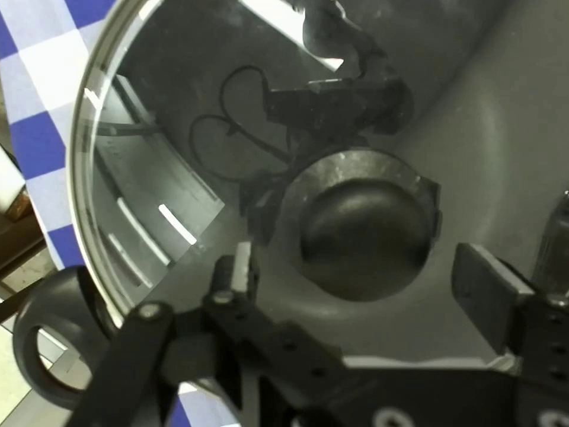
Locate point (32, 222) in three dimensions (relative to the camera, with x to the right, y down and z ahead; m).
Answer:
(-0.384, 0.013, 0.654)

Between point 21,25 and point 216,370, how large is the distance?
0.285 metres

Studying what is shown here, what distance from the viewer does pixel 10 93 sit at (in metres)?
0.296

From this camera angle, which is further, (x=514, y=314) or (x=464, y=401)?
(x=514, y=314)

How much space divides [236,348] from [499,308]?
0.085 meters

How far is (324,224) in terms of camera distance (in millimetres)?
150

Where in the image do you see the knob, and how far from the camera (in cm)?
(364, 237), 15.1 cm

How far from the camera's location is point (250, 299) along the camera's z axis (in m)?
0.127

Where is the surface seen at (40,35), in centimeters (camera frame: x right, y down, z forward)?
(-16.3, -11.9, 28.6)

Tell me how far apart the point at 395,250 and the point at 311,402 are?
8.1 centimetres

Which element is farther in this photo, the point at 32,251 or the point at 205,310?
the point at 32,251

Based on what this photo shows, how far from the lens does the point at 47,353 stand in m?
1.176

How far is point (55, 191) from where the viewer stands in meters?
0.314

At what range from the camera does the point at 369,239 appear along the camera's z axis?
151 millimetres

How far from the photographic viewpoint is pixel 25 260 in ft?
2.133

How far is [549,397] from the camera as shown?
0.079m

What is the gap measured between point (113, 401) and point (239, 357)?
2.9cm

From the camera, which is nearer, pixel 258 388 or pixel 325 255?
pixel 258 388
